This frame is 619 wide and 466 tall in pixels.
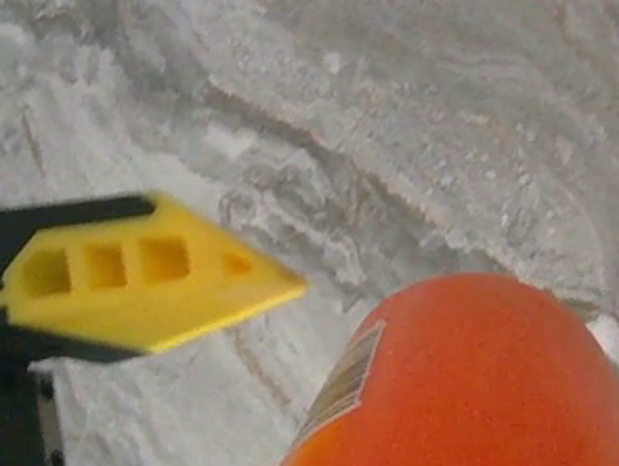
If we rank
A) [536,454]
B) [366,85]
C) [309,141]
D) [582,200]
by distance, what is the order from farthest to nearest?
[309,141], [366,85], [582,200], [536,454]

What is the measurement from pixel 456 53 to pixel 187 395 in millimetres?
260

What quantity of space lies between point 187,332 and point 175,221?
0.026 metres

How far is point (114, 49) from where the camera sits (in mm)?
508

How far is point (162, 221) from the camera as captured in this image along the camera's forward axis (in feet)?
0.618

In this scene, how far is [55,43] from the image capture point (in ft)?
1.800

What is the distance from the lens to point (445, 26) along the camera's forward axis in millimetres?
350

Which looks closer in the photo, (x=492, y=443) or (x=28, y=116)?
(x=492, y=443)

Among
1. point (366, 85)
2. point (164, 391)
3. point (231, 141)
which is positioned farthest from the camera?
point (164, 391)

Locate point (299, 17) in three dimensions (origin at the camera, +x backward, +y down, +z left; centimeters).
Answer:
(-40.7, -10.1, 0.3)

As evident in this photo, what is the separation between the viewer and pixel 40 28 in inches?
21.96

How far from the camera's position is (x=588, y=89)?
0.307 meters

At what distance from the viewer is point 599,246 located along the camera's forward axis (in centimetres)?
30.8

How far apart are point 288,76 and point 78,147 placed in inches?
7.30

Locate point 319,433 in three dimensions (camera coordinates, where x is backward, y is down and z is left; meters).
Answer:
(-0.095, 0.023, -0.001)

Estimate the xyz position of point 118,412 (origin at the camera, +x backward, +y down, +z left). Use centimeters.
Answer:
(-54.4, 11.7, 12.2)

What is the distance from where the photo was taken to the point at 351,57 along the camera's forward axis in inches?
15.22

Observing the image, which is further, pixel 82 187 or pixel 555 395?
pixel 82 187

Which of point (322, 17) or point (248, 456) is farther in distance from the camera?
point (248, 456)

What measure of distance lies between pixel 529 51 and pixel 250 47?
6.22 inches

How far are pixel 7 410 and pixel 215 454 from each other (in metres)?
0.291

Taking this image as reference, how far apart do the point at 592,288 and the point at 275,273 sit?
17.0 cm

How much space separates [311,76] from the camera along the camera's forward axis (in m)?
0.404
